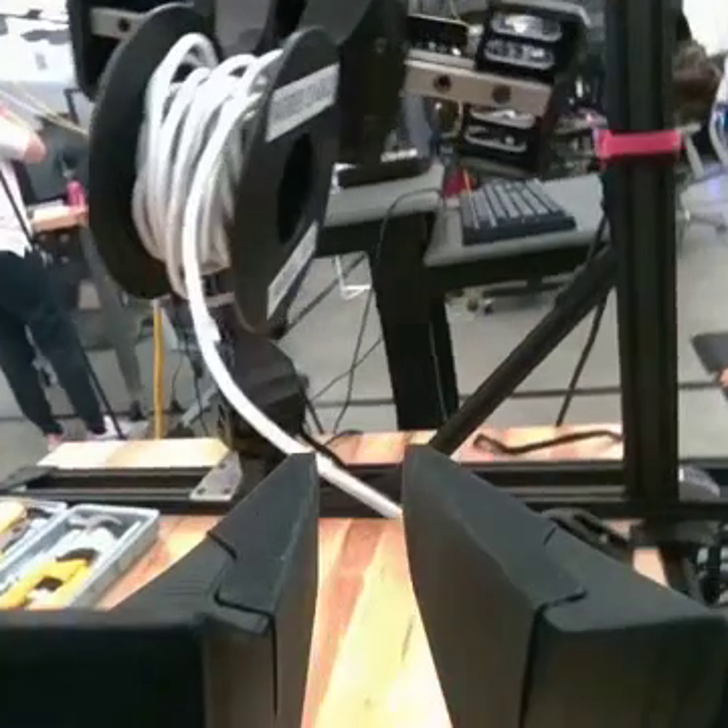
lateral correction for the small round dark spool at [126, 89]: left
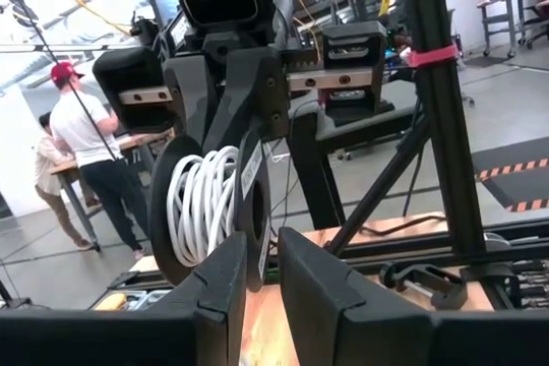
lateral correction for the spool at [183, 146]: left
